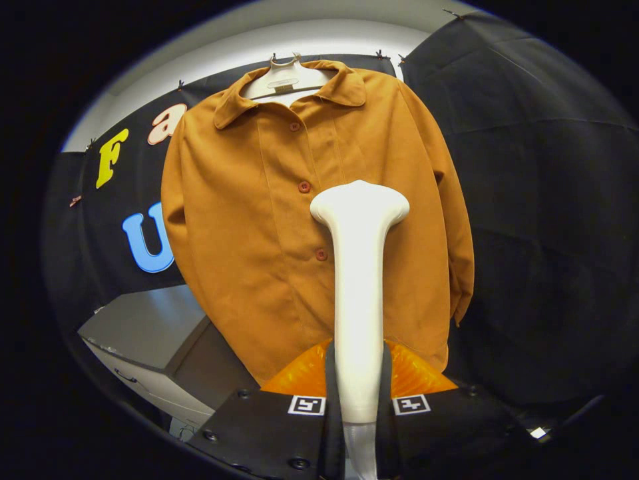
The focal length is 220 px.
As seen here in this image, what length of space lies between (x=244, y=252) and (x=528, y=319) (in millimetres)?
744

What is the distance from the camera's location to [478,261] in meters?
0.585

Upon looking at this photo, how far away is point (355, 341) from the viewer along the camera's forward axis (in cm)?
10.6

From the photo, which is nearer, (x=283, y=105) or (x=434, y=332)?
(x=283, y=105)

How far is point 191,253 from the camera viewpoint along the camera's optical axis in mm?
263

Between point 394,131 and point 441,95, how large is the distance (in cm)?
66.5

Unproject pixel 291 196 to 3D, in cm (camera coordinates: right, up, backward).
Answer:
(-3.5, 6.1, -26.3)

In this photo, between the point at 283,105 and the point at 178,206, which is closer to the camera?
the point at 283,105

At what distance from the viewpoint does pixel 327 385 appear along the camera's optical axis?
0.256 ft

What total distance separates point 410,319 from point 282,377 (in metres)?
0.228

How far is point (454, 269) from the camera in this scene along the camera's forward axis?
31.0cm

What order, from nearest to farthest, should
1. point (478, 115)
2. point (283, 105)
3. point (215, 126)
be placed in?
point (283, 105) → point (215, 126) → point (478, 115)

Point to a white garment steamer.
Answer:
(359, 267)

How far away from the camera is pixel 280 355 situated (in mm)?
263

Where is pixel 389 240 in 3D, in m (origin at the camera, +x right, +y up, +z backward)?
(0.088, 0.000, -0.265)

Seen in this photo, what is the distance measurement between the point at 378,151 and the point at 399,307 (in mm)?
238

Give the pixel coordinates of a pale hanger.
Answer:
[282,79]

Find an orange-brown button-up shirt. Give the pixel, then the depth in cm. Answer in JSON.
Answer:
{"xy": [249, 220], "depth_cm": 26.9}

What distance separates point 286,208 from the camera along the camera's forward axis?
0.265 meters

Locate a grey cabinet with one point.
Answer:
(142,327)

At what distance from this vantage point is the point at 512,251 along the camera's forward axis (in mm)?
442
